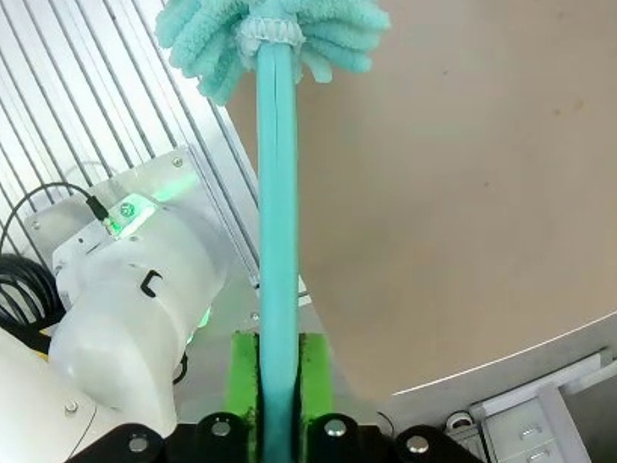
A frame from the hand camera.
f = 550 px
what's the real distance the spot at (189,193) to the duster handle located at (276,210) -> 49 centimetres
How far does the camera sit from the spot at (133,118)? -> 58 centimetres
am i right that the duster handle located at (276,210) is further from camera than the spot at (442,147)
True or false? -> False
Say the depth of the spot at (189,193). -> 60 centimetres
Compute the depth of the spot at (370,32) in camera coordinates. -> 14 centimetres
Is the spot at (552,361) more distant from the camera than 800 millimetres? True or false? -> True
